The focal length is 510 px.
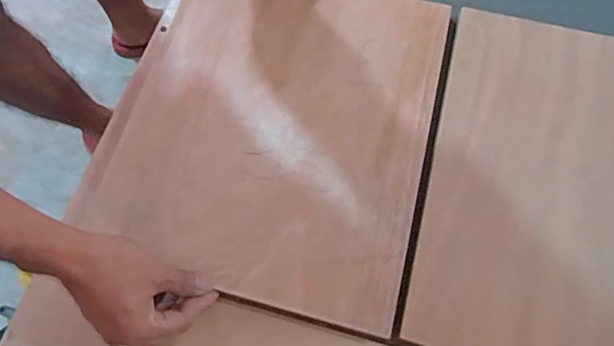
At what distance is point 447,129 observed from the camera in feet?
1.751

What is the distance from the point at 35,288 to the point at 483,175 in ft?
1.470

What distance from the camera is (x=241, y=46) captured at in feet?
1.857

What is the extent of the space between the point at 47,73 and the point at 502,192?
2.007ft

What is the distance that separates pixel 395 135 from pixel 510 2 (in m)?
0.255

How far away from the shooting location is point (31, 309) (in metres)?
0.473

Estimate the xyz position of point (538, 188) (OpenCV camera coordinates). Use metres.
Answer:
(0.229, 0.015, 0.523)

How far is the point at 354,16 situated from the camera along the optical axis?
1.909ft

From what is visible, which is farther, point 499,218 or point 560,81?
point 560,81

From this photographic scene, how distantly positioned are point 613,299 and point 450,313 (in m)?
0.147

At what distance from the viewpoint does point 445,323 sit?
18.46 inches

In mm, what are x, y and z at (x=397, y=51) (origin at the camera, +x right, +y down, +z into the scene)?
(99, -134, 562)

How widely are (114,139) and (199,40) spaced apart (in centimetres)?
14.4

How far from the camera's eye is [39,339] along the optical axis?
1.534ft

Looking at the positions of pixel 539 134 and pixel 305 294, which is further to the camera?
pixel 539 134

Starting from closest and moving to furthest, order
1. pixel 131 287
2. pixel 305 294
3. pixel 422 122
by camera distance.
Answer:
pixel 131 287 → pixel 305 294 → pixel 422 122

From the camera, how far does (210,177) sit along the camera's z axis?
51.4 cm

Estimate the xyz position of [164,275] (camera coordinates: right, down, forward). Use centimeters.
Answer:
(-12.0, 8.5, 43.1)

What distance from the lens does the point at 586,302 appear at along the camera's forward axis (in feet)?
1.577

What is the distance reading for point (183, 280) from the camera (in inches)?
17.61

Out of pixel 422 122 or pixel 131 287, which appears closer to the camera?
pixel 131 287

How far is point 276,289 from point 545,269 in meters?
0.250

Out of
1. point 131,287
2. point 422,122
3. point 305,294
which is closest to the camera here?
point 131,287
